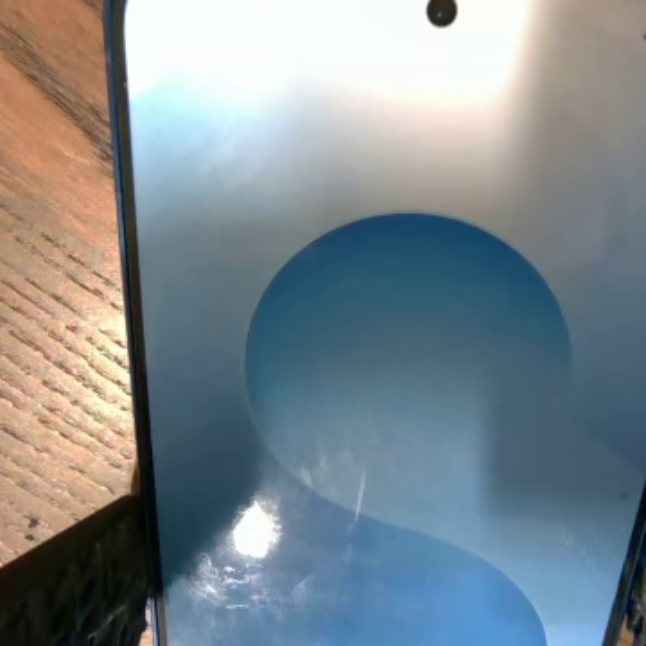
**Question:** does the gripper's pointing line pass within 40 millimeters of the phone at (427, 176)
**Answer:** no

